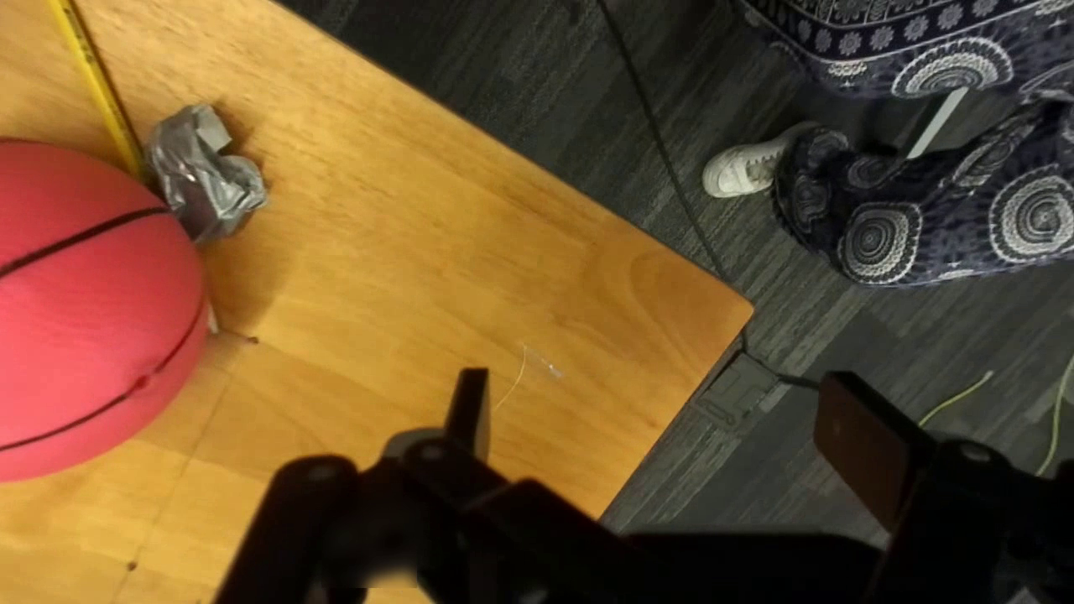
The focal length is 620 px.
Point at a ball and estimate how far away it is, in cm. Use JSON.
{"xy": [92, 315], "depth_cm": 18.8}
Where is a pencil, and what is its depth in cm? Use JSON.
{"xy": [94, 77], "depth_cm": 24.3}
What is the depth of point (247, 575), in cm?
8.5
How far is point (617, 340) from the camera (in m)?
0.343
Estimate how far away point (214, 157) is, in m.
0.250
